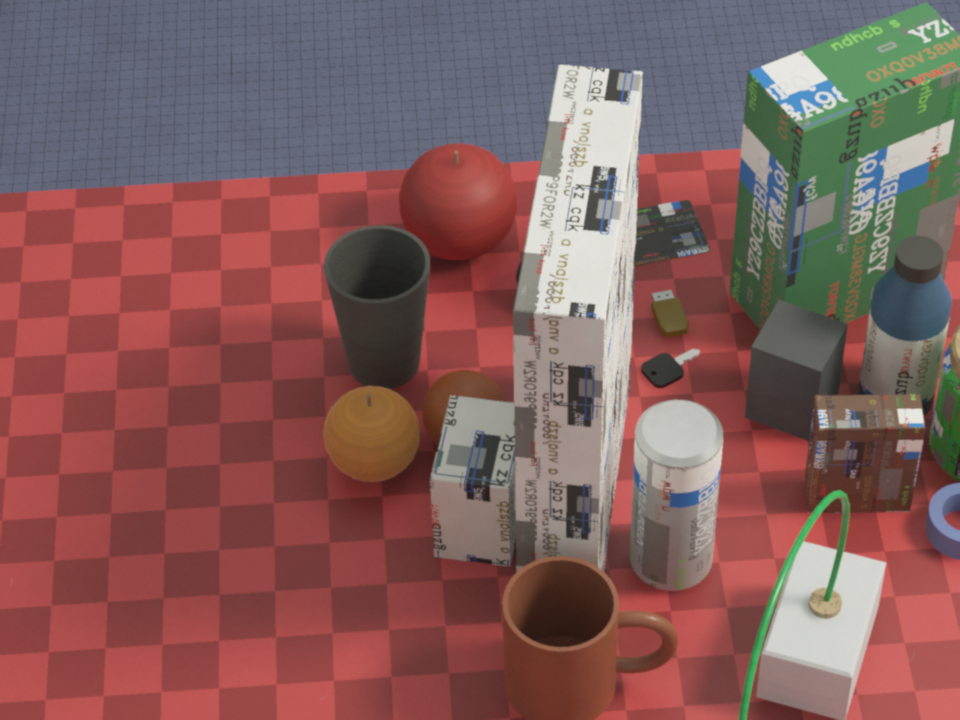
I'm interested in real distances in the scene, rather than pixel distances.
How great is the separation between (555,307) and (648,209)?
18.41 inches

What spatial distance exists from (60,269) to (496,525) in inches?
16.29

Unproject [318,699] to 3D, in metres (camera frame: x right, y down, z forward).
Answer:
(-0.100, 0.210, 1.521)

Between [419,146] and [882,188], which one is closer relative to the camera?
[882,188]

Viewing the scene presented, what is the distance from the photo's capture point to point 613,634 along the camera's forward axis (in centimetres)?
146.2

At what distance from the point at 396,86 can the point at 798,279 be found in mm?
1466

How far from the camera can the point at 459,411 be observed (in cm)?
156.4

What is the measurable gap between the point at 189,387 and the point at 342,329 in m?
0.121

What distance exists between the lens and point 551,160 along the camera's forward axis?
4.644 feet

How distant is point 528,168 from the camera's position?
182.5 centimetres

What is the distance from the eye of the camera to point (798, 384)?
161.3 centimetres

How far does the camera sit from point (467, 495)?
60.45 inches

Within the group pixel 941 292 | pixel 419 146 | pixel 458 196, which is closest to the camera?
pixel 941 292

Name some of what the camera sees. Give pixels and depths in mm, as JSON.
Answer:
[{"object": "can", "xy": [675, 494], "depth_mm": 1490}, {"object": "plug", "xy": [669, 314], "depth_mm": 1716}]

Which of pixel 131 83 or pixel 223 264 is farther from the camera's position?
pixel 131 83

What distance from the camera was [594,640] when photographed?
56.91 inches

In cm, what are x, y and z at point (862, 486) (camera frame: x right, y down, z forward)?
(24.7, 8.2, 158.7)

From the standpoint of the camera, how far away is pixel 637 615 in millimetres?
1468
